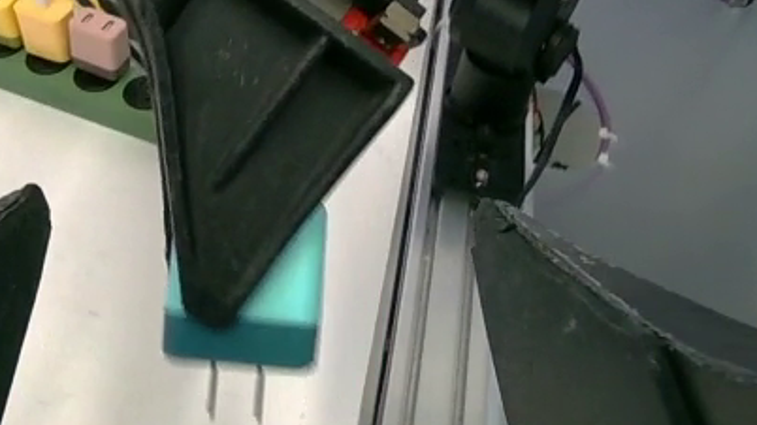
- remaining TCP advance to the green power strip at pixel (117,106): 11 inches
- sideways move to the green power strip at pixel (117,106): left: 5 inches
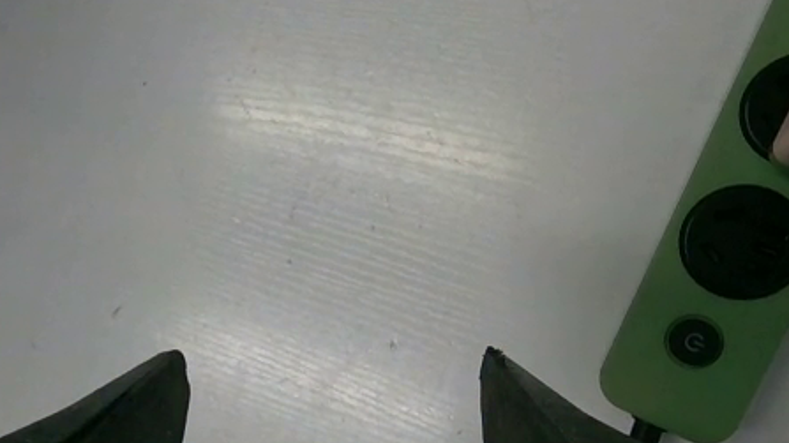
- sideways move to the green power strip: right: 5 inches
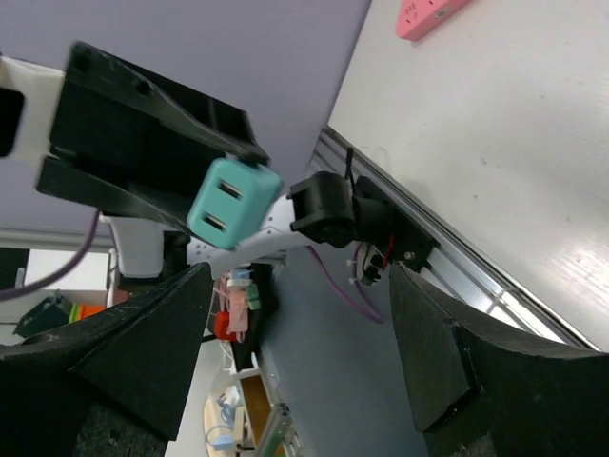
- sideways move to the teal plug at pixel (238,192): left: 1 inch
